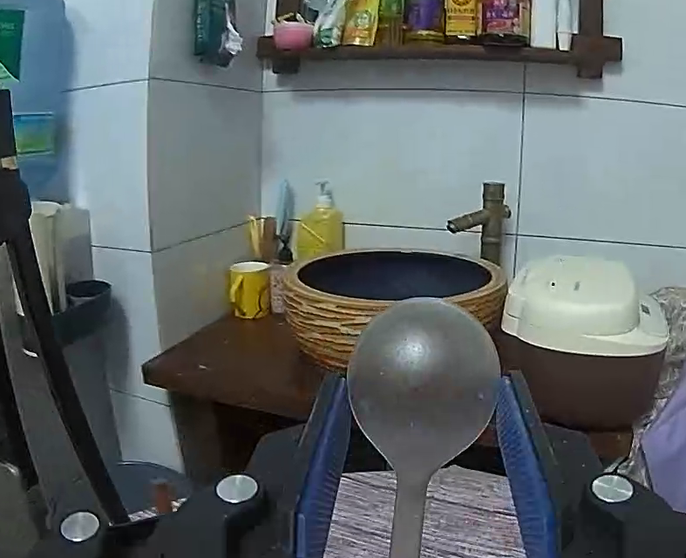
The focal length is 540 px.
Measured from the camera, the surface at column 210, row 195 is 105 cm away.
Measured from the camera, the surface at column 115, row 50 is 83 cm away.
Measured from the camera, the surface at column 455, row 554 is 45 cm away.
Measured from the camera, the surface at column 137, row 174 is 87 cm away.
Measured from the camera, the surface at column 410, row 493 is 12 cm away.
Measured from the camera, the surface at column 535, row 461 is 8 cm away.
